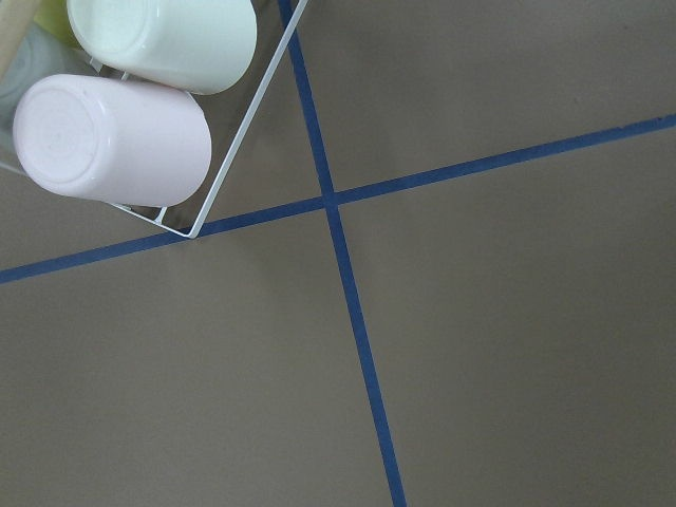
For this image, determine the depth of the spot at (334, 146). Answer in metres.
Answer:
Somewhere near 0.387 m.
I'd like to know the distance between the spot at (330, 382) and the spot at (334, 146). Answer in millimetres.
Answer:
approx 185 mm
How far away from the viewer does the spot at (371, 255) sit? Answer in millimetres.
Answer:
383 mm.
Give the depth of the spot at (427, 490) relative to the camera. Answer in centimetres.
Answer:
It's 37.5 cm away.
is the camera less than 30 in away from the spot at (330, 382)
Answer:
Yes.
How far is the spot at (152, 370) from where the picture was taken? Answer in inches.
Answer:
Somewhere near 15.2 in.
